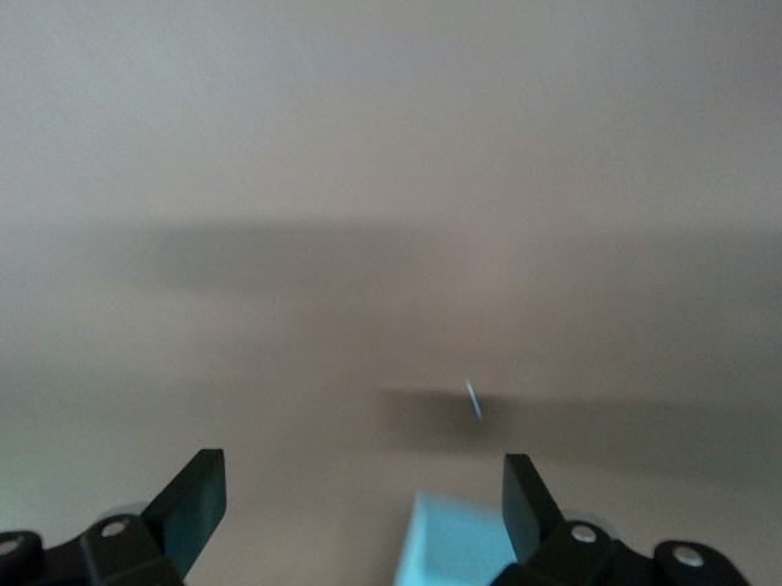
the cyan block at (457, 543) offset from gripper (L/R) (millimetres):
right 39
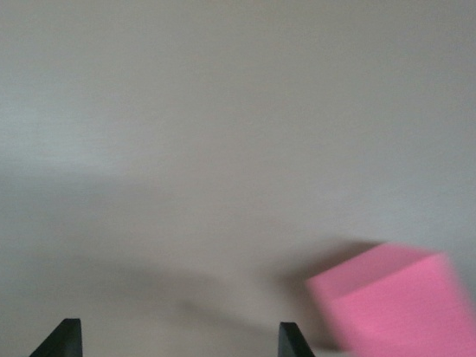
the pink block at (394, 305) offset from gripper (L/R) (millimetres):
right 113
